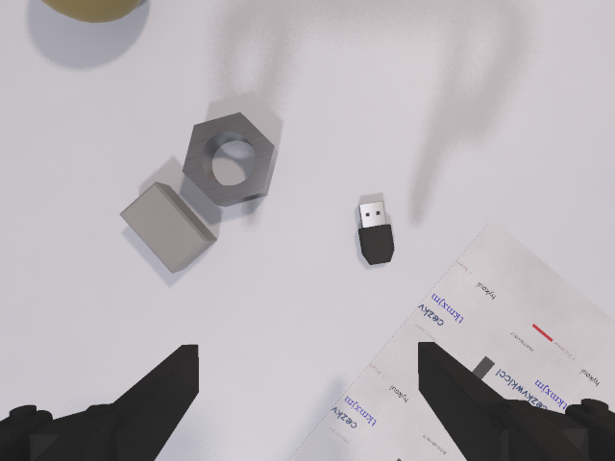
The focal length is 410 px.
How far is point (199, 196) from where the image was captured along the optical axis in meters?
0.210

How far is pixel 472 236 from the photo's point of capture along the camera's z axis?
0.209 meters

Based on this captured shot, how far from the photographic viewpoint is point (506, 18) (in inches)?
8.16

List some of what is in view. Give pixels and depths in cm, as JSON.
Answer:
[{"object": "plug", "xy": [375, 233], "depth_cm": 20.1}, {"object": "block", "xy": [168, 227], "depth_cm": 18.9}, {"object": "nut", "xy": [208, 148], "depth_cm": 19.5}]

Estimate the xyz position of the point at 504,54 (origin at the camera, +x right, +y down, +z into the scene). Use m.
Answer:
(0.100, -0.089, 0.207)

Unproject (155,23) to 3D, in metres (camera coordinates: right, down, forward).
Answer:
(-0.078, -0.106, 0.209)

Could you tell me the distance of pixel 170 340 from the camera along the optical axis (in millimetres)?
211

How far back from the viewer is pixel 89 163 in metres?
0.210

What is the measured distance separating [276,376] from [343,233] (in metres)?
0.081

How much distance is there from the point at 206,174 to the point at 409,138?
0.338 feet

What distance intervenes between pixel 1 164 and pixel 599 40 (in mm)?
311

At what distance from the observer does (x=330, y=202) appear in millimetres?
209

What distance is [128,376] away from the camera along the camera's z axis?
8.34 inches

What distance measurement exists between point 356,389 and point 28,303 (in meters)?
0.175

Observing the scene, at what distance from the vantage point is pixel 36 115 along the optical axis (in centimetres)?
21.0
